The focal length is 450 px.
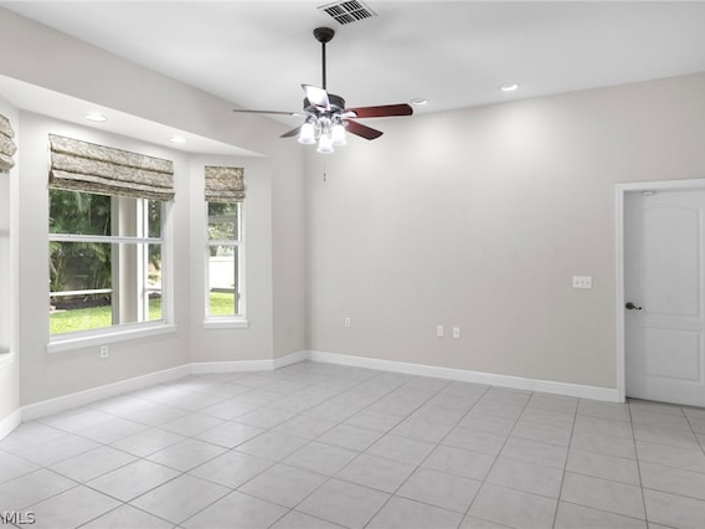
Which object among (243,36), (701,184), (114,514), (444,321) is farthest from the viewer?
(444,321)

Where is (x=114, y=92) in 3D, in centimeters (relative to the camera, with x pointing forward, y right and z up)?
(373, -199, 144)

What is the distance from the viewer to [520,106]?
190 inches

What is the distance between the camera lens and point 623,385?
4392mm

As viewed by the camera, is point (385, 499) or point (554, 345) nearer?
point (385, 499)

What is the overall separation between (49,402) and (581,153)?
5496mm

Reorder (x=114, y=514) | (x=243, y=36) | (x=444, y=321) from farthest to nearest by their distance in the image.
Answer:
(x=444, y=321)
(x=243, y=36)
(x=114, y=514)

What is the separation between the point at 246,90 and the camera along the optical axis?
14.9 feet

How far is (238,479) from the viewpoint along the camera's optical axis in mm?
2807

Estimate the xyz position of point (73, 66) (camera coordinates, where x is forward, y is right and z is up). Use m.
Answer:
(3.43, -2.16, 1.53)

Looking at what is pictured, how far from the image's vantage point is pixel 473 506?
2.54 metres

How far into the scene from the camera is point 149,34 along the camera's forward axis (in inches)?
133

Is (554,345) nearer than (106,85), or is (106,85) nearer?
(106,85)

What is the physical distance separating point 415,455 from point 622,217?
305cm

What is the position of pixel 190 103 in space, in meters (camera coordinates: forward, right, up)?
(4.43, -1.61, 1.59)

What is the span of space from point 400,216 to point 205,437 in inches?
129

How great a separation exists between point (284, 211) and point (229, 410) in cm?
266

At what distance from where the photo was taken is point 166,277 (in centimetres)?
511

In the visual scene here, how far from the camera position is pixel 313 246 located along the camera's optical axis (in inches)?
239

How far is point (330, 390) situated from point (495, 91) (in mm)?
3504

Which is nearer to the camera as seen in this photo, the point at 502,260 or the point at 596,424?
the point at 596,424

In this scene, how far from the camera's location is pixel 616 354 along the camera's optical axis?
4.42m

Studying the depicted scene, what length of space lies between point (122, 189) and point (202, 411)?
7.71 feet
